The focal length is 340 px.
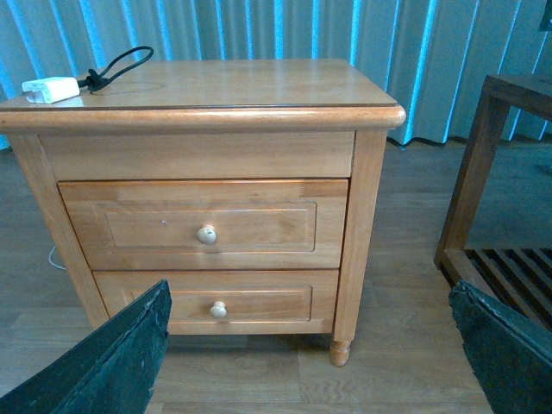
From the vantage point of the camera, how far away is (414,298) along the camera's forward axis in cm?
79.9

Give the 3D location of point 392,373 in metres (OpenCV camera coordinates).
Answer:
(0.217, 0.307, 0.642)

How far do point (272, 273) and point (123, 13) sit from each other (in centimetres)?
126.3

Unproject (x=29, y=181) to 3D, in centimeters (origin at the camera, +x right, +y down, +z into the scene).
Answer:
(-31.6, -3.8, 43.5)

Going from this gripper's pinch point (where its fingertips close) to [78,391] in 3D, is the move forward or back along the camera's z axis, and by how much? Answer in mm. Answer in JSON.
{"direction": "back", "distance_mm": 41}

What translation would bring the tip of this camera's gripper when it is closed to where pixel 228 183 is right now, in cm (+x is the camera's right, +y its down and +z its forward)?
(-6.8, -5.8, 33.4)

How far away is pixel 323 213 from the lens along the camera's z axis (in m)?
0.458

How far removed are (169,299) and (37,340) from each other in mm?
817

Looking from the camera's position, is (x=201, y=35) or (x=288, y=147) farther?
(x=201, y=35)

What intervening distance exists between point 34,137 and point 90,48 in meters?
1.152

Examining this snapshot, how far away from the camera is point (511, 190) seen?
1243 mm

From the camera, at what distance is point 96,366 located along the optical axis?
0.211 feet

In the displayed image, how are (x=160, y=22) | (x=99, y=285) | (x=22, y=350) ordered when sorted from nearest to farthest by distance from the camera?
(x=99, y=285), (x=22, y=350), (x=160, y=22)

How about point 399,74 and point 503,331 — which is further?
point 399,74

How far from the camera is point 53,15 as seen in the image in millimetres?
1265

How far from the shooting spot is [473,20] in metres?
1.362

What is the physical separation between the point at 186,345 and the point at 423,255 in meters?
0.645

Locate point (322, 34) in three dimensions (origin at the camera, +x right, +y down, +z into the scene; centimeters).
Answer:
(18.1, -70.5, 136.5)

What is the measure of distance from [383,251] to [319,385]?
0.440 meters

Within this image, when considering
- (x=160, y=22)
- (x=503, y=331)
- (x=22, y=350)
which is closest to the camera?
(x=503, y=331)

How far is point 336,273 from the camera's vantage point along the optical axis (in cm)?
51.8

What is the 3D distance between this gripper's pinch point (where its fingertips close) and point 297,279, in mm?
433

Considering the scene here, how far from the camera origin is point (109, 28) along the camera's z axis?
4.272 feet

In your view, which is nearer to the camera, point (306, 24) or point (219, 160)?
point (219, 160)

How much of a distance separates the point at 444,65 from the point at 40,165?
1520 mm

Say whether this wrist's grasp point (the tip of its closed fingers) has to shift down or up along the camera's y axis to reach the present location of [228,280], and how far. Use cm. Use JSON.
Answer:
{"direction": "down", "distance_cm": 8.4}

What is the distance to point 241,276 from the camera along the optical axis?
519 mm
